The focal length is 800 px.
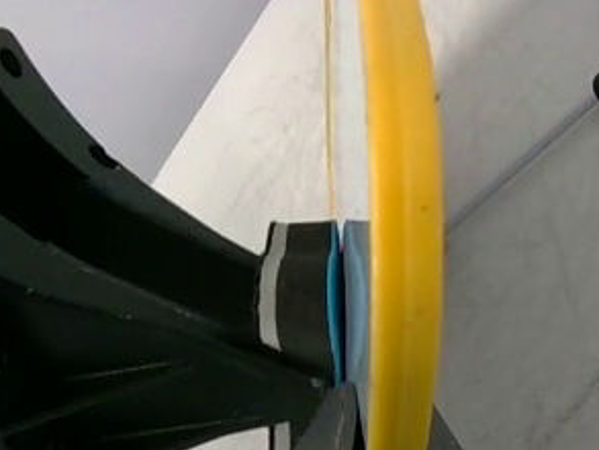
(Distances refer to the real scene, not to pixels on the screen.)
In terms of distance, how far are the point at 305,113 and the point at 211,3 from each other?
30.4cm

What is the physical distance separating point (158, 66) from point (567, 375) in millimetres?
641

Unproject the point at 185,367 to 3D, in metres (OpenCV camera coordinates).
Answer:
(-0.028, 0.035, 0.196)

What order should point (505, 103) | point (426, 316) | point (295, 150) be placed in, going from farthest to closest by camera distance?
point (295, 150)
point (505, 103)
point (426, 316)

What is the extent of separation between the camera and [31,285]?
180 millimetres

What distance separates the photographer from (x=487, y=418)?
0.26 meters

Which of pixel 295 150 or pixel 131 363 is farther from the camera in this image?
pixel 295 150

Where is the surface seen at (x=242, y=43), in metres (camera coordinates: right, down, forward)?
(-0.053, -0.174, 0.814)

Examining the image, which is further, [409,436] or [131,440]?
[131,440]

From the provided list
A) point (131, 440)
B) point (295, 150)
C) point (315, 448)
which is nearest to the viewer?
point (315, 448)

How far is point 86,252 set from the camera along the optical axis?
0.753 ft

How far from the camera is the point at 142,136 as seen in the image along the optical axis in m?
0.83

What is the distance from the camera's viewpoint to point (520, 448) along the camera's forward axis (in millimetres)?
238

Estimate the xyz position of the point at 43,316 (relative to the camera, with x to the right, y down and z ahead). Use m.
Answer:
(-0.058, 0.021, 0.189)

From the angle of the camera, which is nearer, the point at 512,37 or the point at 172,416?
the point at 172,416

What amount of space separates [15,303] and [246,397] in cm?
5.8

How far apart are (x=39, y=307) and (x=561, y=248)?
0.17 metres

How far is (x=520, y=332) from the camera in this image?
0.27 m

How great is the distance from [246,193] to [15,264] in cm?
38.0

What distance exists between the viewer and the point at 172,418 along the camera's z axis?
205mm

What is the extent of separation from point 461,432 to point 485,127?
0.14 metres

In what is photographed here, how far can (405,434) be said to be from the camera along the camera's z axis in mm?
79

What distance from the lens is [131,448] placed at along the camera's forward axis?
208 mm
